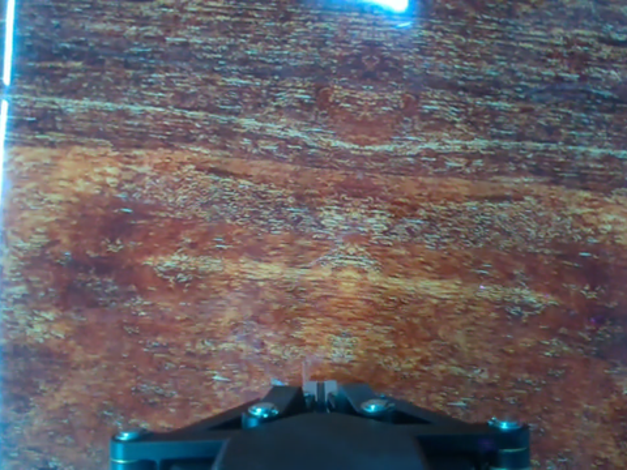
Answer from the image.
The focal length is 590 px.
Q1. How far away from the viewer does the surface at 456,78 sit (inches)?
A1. 10.3 in

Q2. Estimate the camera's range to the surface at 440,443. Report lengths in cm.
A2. 11.5 cm

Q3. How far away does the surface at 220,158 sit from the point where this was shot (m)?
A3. 0.271 m

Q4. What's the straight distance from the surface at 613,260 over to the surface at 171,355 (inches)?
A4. 8.1 in

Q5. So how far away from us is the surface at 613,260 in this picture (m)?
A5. 0.263 m

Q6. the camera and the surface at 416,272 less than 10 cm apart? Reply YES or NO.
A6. NO

